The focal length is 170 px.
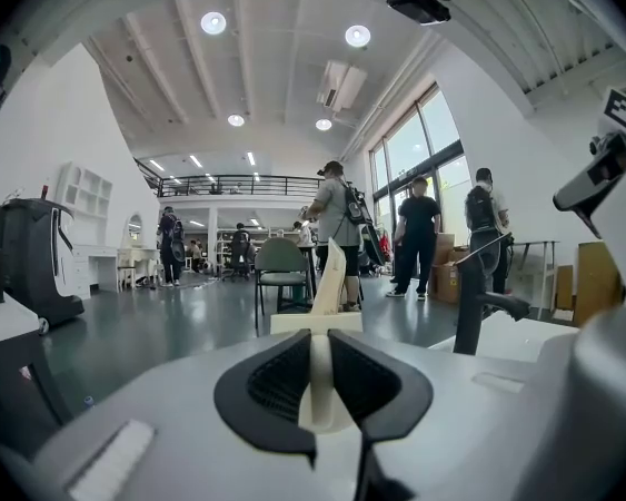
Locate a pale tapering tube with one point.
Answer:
(331,280)

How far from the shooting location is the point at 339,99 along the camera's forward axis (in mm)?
3941

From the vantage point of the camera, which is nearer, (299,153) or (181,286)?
(181,286)

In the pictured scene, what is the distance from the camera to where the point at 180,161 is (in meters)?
5.986

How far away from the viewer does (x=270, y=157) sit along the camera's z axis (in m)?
6.204

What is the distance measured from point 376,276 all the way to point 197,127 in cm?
868.1

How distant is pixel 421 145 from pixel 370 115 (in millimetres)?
1904

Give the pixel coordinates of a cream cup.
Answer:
[315,326]

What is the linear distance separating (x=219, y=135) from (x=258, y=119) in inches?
67.12

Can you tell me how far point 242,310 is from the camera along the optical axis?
1.885 m

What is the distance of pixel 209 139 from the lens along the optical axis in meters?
5.513

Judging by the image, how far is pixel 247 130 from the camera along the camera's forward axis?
18.955ft

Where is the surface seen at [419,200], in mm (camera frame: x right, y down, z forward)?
(1561, -728, 2150)

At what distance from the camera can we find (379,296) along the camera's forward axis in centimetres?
243.6

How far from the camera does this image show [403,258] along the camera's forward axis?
7.658 ft

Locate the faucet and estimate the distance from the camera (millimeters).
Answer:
(470, 302), 189 millimeters

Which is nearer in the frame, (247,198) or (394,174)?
(394,174)

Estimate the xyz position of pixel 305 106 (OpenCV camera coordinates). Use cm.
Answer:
(-31.5, -520.0, 494.8)

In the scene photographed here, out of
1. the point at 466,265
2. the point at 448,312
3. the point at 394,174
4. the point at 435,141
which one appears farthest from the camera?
the point at 394,174

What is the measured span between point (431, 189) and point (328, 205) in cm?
309.9
